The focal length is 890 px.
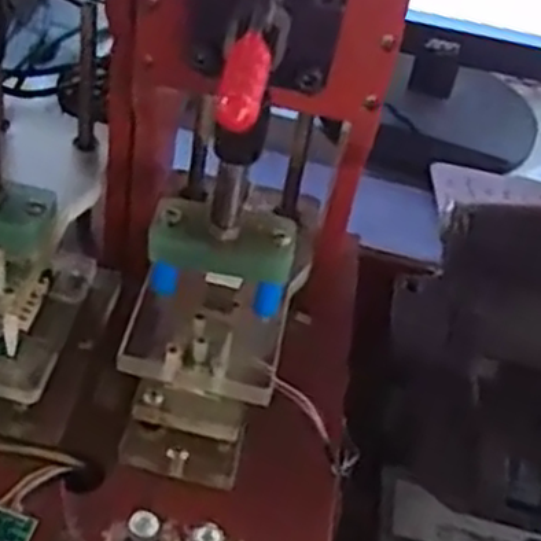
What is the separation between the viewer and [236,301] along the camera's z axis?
0.402 m

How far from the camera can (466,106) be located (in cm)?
73.6

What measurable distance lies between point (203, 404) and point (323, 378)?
7.6 centimetres

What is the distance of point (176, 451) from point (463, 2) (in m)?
0.410

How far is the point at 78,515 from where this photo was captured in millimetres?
367

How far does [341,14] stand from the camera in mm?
337

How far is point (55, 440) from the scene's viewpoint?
391 mm

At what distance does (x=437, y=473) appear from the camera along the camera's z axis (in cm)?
43.3

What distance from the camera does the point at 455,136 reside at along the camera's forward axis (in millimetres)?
698

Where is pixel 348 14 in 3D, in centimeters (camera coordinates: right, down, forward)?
(2.9, -9.8, 33.8)

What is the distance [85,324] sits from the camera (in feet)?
1.396

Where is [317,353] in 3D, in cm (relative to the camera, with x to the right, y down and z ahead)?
(2.2, 4.0, 45.3)

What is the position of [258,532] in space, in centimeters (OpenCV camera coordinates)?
(-0.6, 10.6, 37.7)

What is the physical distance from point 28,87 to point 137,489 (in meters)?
0.363

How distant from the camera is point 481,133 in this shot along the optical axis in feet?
2.324

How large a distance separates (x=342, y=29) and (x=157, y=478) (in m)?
0.202
